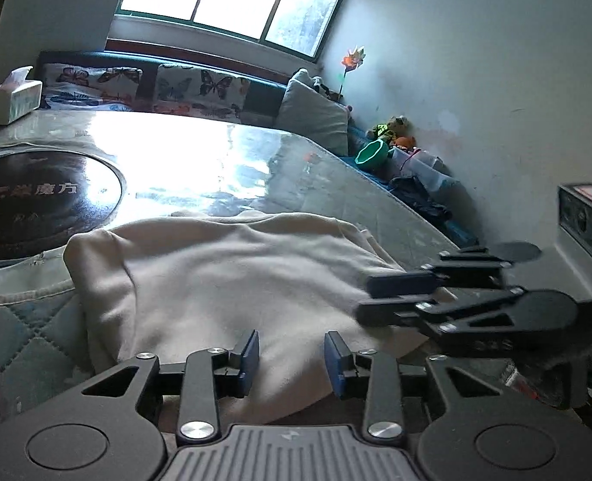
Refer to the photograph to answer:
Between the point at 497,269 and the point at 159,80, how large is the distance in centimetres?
194.9

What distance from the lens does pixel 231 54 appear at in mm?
2440

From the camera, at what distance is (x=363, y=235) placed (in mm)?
333

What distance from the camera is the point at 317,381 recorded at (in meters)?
0.152

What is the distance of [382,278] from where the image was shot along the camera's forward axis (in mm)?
230

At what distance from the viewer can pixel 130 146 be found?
39.5 cm

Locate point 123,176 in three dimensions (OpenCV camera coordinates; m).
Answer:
(-0.194, -0.075, 0.318)

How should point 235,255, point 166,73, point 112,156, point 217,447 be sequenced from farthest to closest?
point 166,73
point 112,156
point 235,255
point 217,447

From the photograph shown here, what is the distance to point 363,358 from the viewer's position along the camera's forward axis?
4.10 inches

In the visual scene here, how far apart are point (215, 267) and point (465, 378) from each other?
15.5cm

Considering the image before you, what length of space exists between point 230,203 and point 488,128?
208.2 centimetres

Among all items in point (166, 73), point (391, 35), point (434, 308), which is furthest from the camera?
point (391, 35)

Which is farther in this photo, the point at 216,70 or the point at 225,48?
the point at 225,48

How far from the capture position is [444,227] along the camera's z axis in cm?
167.2

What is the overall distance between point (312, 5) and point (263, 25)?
582 mm

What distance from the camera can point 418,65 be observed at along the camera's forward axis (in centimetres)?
213.1

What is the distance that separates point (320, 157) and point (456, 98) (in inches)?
73.23

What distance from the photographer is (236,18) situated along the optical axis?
7.783ft

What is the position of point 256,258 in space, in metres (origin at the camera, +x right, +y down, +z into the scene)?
(-0.027, 0.012, 0.214)

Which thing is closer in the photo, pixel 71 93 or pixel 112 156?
pixel 112 156

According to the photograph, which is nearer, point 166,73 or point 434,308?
point 434,308

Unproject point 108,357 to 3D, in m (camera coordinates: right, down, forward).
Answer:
(-0.094, 0.057, 0.133)

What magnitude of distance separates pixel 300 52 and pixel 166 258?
3294 millimetres
